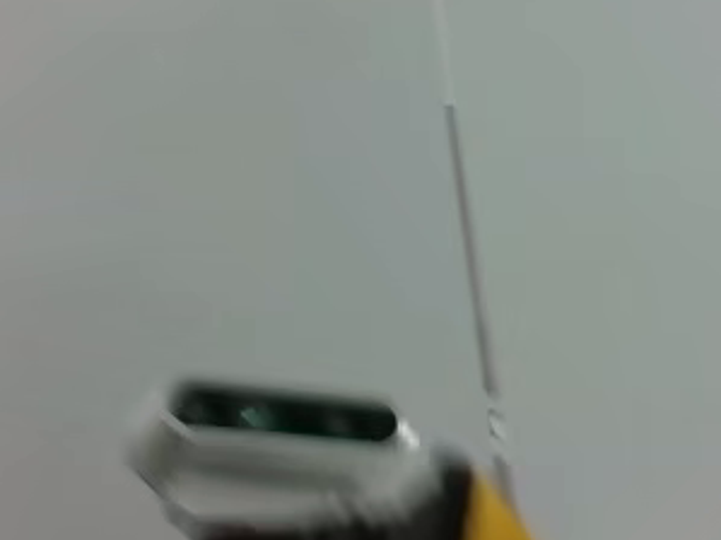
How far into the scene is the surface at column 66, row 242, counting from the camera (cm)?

The camera is 76.6 cm from the surface at column 66, row 242.

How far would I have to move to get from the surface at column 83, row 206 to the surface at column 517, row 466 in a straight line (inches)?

I'd say 10.4 in.

